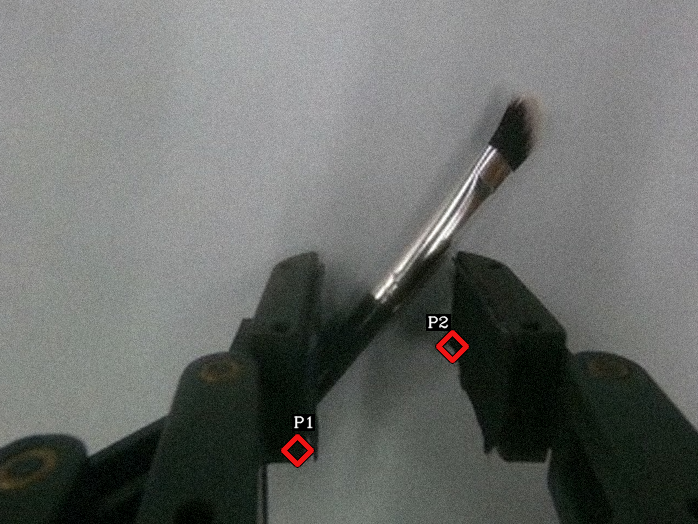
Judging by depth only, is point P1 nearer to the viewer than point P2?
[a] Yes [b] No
a
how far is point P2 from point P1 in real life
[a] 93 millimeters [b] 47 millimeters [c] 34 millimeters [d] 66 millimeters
b
